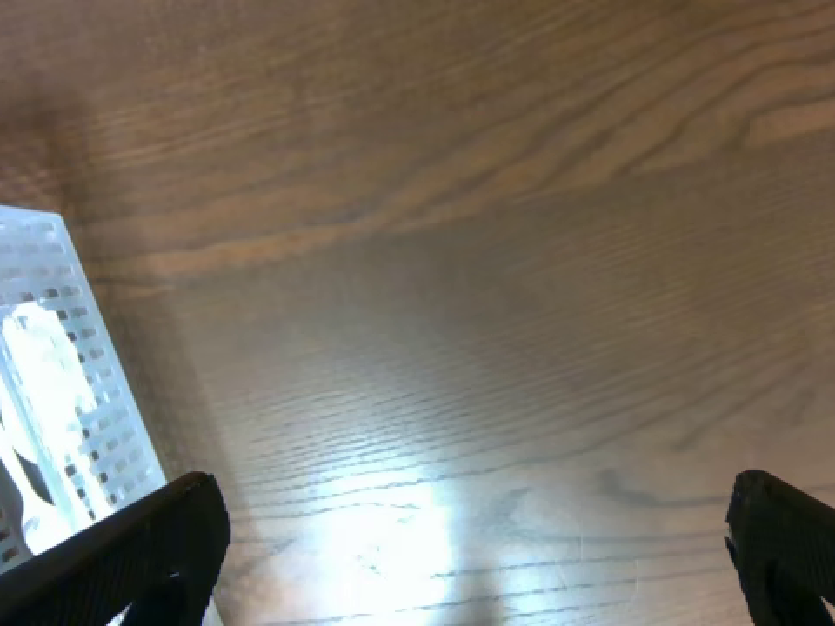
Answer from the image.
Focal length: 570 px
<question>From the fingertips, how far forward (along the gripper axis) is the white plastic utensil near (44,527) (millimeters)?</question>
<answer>201mm.</answer>
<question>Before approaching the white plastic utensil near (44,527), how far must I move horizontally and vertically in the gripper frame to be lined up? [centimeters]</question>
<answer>Left: 27.9cm; down: 21.2cm.</answer>
